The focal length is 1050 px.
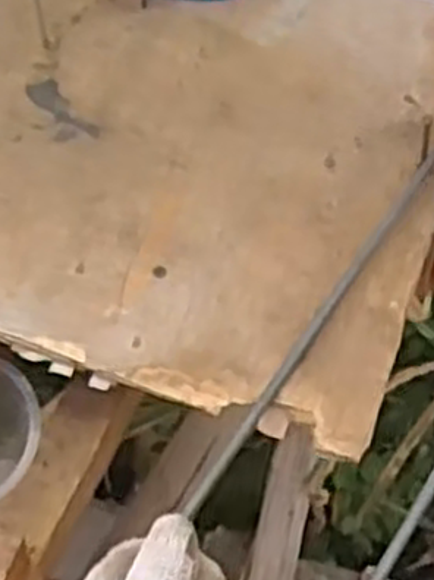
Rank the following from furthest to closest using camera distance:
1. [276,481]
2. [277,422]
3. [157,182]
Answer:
[276,481] > [157,182] > [277,422]

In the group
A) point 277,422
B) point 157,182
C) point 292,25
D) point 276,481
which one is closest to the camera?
point 277,422

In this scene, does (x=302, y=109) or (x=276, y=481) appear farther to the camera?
(x=276, y=481)

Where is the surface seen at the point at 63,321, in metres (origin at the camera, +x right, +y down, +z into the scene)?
(-0.080, 0.016, 0.556)

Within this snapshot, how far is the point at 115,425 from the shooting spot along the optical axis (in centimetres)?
61.1

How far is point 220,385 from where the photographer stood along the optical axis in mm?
536

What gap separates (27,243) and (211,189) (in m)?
0.109

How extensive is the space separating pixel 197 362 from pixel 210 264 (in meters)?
0.063

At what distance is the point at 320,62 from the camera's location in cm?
66.5

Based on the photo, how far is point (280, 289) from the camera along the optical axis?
0.566 metres

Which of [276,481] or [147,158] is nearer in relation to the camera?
[147,158]

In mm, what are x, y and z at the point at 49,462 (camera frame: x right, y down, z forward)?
(-92, 94, 587)

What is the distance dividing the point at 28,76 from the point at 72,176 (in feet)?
0.289

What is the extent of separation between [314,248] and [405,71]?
0.504 ft

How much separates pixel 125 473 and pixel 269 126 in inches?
14.72

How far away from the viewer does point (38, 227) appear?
59.3 centimetres

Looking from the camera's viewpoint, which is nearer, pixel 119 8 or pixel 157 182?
pixel 157 182

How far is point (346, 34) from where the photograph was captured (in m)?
0.677

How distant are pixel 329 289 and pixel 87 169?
162mm

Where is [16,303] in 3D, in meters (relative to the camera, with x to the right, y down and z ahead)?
(-0.105, 0.007, 0.562)

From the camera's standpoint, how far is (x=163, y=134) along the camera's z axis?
0.628m

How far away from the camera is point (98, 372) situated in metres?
0.545

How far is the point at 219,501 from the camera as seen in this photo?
1.919 m
